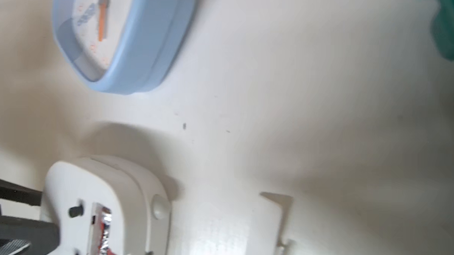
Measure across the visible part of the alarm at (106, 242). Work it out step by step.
True size ≈ 7.1 cm
Opposite edges: (60, 237), (167, 249)
Apparent size = √((167 − 60)² + (249 − 237)²) = 108 px
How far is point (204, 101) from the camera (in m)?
0.150
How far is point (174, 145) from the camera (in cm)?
16.2
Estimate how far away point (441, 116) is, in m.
0.098
